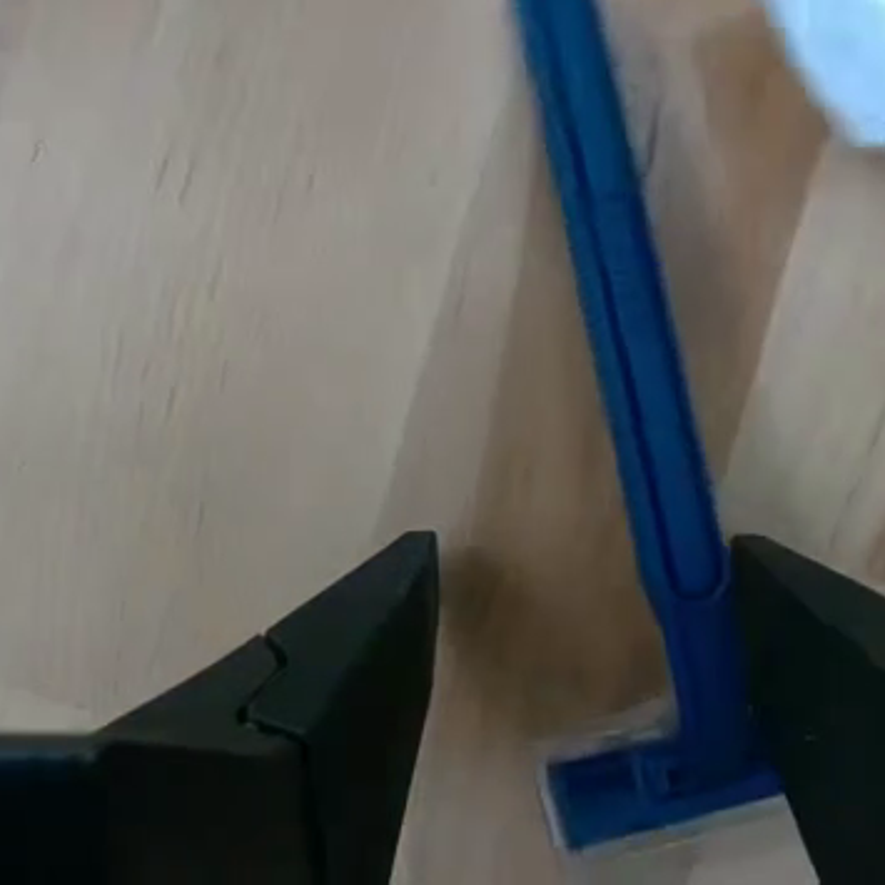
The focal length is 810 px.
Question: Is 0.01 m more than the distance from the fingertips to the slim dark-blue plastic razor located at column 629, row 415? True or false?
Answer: False

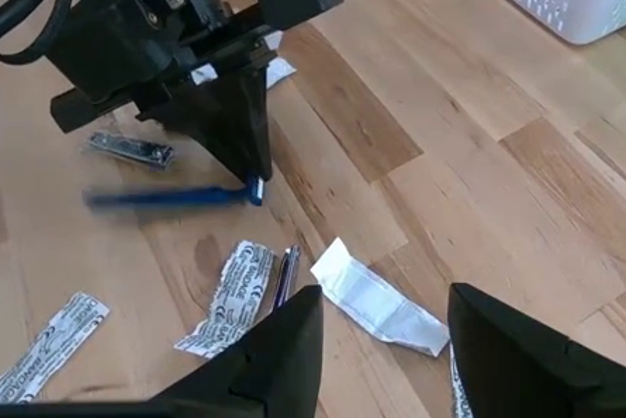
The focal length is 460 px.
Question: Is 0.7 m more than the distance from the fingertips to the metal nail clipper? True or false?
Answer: True

